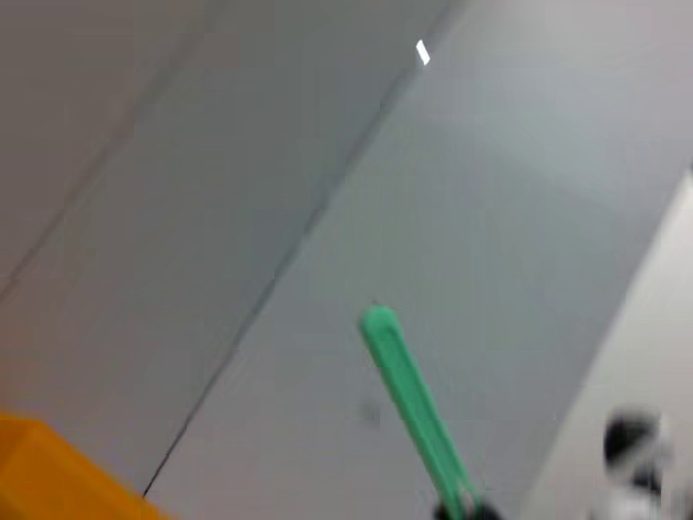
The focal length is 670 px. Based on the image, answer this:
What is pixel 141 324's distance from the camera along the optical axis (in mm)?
654

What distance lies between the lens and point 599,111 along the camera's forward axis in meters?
0.89

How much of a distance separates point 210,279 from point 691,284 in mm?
2210

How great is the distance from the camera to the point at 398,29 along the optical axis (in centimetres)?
87.3

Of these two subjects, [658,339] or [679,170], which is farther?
[658,339]

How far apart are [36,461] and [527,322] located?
553 millimetres

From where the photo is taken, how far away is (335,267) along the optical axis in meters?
0.87

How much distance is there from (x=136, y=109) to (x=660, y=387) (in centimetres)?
231.9

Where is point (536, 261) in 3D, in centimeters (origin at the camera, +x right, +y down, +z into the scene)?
(23.6, 0.1, 83.6)

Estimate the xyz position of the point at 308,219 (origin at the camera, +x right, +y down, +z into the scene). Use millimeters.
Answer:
(-51, -54, 889)

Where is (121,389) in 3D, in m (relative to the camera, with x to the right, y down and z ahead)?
(-0.227, 0.131, 0.675)

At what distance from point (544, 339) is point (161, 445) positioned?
479mm

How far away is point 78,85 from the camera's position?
458mm

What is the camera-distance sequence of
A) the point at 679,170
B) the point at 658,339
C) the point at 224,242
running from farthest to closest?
the point at 658,339 → the point at 679,170 → the point at 224,242

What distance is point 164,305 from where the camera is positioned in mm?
675

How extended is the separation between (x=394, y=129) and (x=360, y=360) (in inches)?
12.62

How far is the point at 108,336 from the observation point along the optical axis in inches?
24.19

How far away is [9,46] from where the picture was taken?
39.9 centimetres

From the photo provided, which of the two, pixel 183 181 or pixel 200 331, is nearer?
pixel 183 181

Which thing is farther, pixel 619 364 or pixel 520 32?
pixel 619 364

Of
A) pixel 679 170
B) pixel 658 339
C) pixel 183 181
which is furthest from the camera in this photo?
pixel 658 339

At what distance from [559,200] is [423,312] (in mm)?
226

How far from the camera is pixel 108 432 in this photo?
2.262ft
